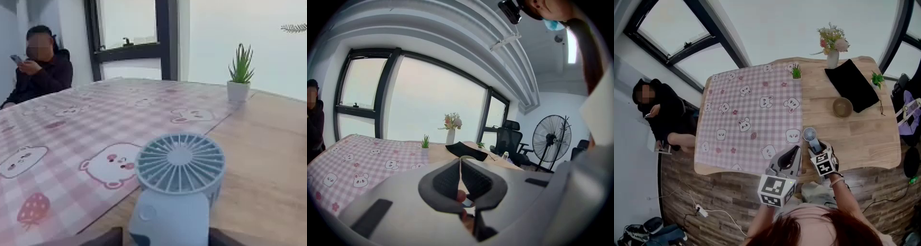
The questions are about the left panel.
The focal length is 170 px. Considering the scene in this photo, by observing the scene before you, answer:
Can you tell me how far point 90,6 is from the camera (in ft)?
4.827

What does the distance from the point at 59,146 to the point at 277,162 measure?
30.4 centimetres

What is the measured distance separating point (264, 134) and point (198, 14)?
3.243 ft

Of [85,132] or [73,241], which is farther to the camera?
[85,132]

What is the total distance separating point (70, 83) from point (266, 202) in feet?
4.988

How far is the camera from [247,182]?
0.476 ft

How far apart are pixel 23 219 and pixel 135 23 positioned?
145.1 centimetres

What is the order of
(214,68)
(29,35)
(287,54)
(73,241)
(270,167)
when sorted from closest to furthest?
(73,241), (270,167), (287,54), (214,68), (29,35)

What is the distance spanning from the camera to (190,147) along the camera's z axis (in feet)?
0.382

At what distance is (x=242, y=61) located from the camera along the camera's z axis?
14.60 inches

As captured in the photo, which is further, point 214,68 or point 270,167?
point 214,68

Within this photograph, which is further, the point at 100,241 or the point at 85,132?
the point at 85,132

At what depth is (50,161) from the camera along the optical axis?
0.210 meters

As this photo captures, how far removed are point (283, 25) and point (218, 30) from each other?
1.163 feet

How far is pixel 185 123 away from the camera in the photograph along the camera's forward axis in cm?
29.1

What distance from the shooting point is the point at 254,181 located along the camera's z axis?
145mm

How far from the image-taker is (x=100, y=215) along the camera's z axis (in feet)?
0.410

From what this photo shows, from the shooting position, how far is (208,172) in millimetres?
102

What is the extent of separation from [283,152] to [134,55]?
133.9cm

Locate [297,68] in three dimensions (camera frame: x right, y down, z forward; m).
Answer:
(0.700, -0.292, 0.676)

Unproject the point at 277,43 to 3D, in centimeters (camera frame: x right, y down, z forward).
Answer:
(60.7, -42.2, 70.9)

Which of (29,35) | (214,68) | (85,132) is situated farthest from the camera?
(29,35)

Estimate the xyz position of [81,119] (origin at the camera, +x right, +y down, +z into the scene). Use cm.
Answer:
(-15.4, -0.9, 35.3)
